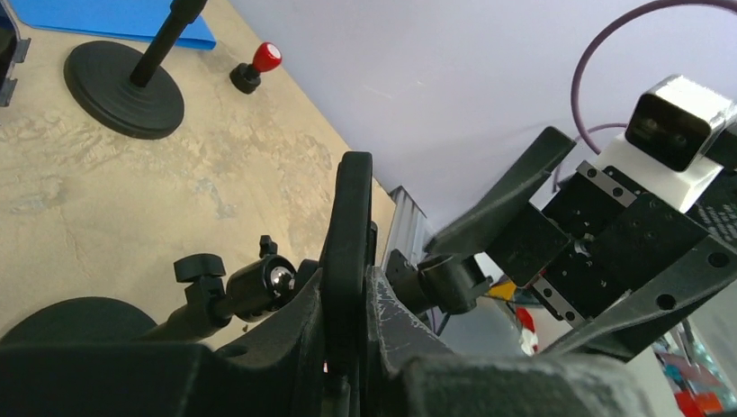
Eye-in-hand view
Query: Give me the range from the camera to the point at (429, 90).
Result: 0.720 m
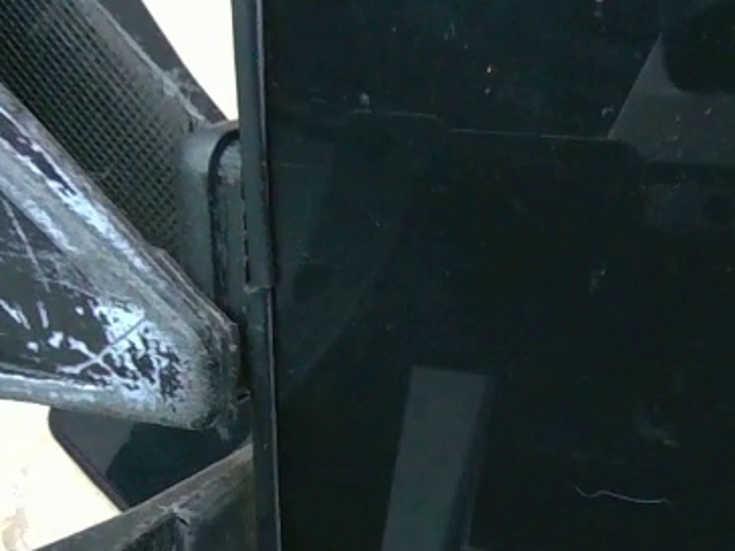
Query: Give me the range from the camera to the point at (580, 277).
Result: 0.096 m
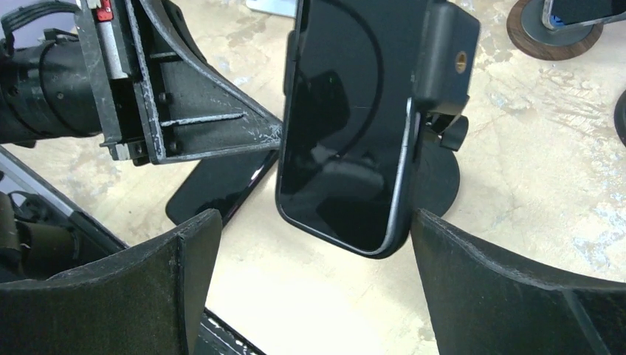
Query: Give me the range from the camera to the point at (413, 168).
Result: 0.123 m
